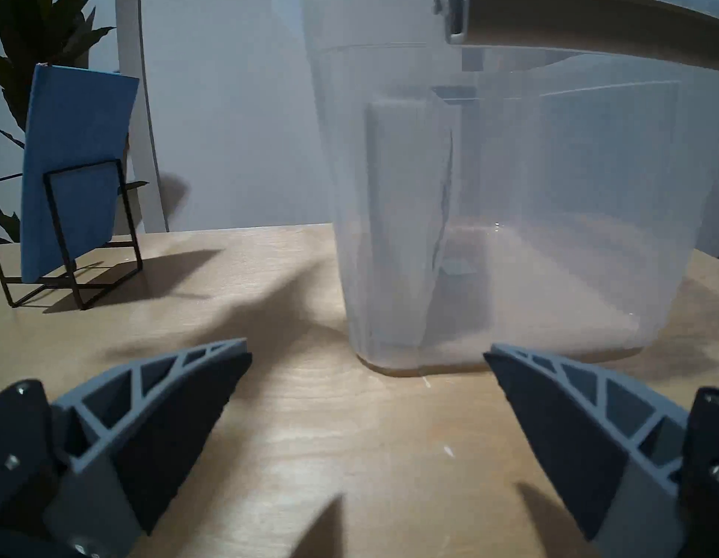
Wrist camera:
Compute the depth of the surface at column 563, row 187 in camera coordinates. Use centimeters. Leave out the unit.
17.5
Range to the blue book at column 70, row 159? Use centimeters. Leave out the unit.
32.0
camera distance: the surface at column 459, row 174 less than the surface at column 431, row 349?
Yes.
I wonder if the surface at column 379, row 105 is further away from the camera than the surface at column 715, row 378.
No.
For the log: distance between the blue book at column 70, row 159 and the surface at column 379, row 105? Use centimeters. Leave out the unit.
34.3
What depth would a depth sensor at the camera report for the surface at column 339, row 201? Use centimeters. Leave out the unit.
19.2
